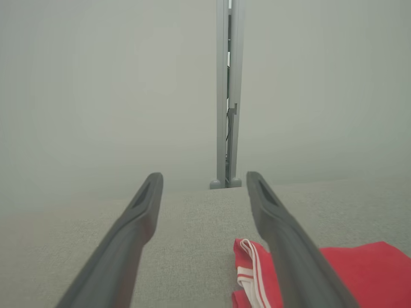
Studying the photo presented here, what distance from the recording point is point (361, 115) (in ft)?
2.269

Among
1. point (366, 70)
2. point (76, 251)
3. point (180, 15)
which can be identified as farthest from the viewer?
point (366, 70)

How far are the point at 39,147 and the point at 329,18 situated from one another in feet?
3.084

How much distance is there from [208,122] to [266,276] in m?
0.505

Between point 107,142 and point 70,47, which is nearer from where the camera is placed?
point 70,47

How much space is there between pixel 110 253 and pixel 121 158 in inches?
26.11

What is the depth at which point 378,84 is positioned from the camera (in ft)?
2.141

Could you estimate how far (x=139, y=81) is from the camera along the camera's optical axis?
0.593 meters

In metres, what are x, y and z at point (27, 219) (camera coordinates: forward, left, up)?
(0.384, 0.327, -0.120)

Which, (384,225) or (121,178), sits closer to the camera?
(384,225)

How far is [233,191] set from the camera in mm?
441

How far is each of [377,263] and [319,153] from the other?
1.909 feet

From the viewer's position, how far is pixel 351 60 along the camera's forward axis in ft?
2.033

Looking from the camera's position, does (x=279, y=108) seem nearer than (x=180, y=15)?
No

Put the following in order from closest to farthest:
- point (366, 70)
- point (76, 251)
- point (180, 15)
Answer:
1. point (76, 251)
2. point (180, 15)
3. point (366, 70)

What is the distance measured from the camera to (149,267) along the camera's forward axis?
265 millimetres

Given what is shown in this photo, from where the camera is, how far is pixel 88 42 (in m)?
0.542

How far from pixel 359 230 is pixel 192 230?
0.250 meters

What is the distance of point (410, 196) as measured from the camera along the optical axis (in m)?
0.399

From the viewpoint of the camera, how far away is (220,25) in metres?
0.555

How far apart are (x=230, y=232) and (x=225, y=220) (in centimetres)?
3.2

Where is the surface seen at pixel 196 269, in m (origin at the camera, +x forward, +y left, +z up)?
(0.258, 0.012, -0.140)

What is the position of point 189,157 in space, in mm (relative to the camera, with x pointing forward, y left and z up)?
(698, 54, -12)
